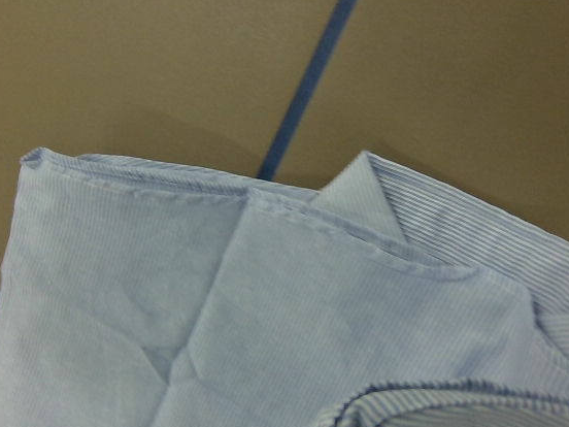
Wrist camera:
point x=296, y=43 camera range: 27 cm
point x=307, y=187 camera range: 27 cm
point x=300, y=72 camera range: 27 cm
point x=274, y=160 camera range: 28 cm
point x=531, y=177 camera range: 24 cm
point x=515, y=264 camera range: 23 cm
